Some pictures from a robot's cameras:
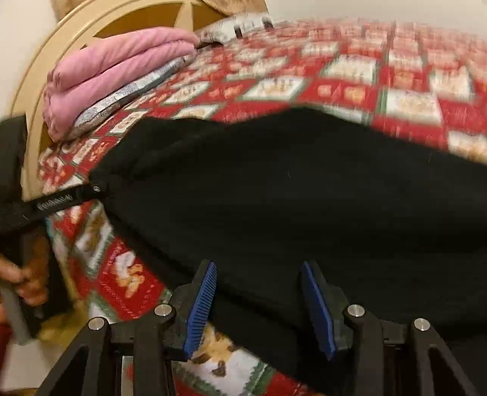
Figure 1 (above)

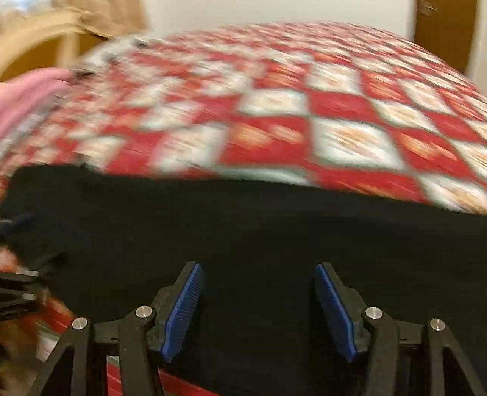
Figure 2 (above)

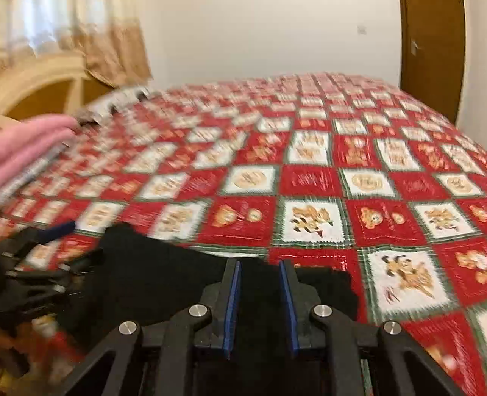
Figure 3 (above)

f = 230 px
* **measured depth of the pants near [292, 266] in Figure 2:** 0.13m.
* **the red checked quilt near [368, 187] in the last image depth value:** 0.32m.
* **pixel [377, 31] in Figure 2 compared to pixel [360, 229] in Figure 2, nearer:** Pixel [360, 229] in Figure 2.
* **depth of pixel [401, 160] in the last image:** 0.38m.
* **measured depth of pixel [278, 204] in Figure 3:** 0.32m.
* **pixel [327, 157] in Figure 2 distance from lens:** 0.20m.
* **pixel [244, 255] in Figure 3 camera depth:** 0.25m.
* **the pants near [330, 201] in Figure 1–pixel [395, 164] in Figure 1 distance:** 0.06m.
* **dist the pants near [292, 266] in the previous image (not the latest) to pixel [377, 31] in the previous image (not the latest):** 1.30m.
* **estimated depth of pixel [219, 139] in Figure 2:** 0.26m.
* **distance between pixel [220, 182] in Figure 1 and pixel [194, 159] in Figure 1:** 0.04m.
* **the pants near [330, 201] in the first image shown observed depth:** 0.13m.
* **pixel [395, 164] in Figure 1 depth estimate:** 0.13m.
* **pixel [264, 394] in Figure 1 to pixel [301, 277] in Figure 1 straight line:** 0.07m.
